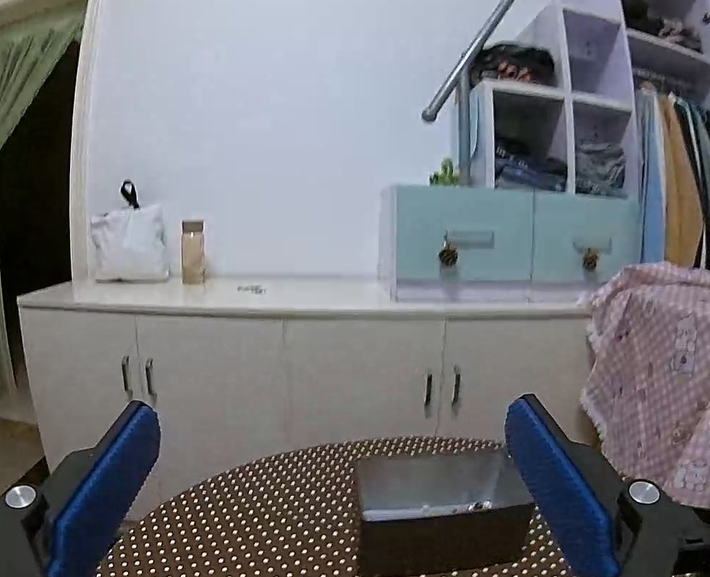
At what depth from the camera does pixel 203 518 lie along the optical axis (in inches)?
14.38

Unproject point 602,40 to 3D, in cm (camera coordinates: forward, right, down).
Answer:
(112.3, 80.8, -78.4)

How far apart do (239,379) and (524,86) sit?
104.5cm

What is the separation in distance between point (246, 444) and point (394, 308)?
49.7cm

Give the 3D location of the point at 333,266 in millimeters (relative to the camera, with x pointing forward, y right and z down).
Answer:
(1445, -69, -73)

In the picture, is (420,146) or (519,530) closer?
(519,530)

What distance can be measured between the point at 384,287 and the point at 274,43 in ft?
2.906

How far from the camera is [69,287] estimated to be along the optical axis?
120.1cm

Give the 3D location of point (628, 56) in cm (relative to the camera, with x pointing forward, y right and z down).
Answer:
(103.3, 83.3, -68.4)

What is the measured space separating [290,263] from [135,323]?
571mm

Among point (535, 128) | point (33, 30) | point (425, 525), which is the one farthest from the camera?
point (33, 30)

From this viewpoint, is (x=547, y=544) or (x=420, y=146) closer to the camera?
(x=547, y=544)

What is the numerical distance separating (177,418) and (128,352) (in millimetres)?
206

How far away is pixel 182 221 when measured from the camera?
1305mm

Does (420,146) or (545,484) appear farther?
(420,146)

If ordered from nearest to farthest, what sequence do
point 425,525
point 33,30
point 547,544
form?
point 425,525
point 547,544
point 33,30

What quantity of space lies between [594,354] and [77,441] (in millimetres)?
1432

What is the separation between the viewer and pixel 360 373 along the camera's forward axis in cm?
103.3

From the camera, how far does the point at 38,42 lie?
1404 mm

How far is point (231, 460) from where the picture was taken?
105.6cm

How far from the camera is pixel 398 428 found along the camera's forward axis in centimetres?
105.7

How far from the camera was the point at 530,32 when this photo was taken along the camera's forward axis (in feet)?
3.896

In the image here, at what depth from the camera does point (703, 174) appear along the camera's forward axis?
101.9 cm
